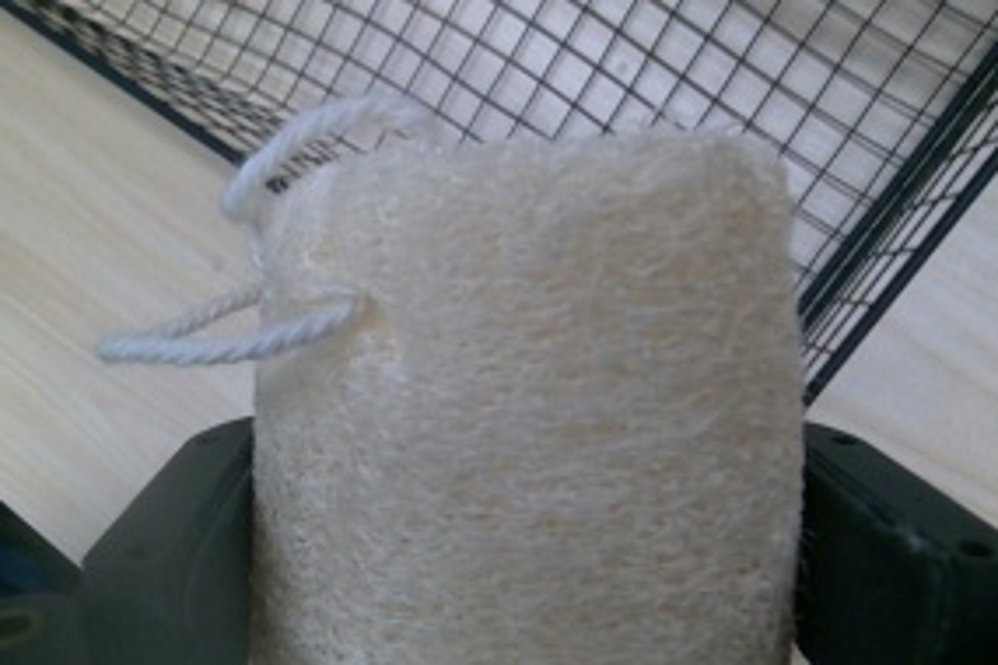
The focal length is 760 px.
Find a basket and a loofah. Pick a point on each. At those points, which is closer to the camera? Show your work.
Basket: pixel (894, 92), depth ≈ 21.7 cm
Loofah: pixel (534, 453), depth ≈ 6.8 cm
Compare the depths: 6.8 < 21.7
Closer to the camera: loofah
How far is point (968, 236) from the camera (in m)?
0.22
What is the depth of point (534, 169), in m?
0.07
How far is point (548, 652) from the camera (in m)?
0.07
